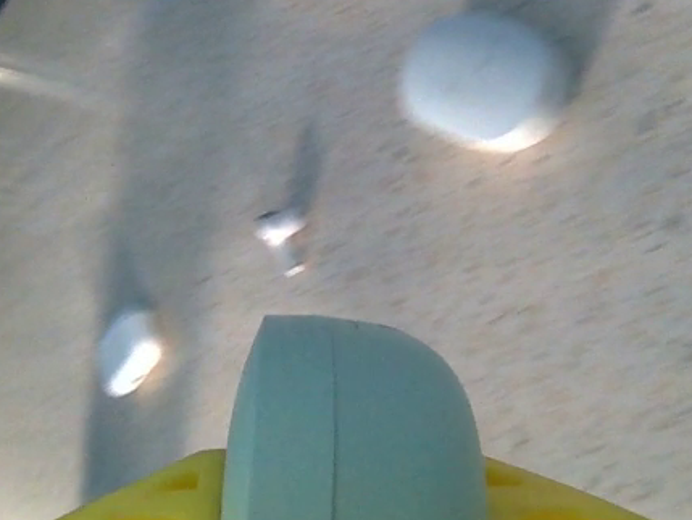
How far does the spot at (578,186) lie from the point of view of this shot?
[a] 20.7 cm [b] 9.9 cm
a
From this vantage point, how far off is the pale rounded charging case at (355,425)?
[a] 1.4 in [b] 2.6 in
b
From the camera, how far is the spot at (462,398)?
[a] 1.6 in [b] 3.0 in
b
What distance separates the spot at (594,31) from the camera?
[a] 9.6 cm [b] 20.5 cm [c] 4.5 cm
b
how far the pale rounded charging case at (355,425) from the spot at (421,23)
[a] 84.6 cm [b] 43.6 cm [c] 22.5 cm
c
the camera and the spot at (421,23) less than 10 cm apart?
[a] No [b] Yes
a
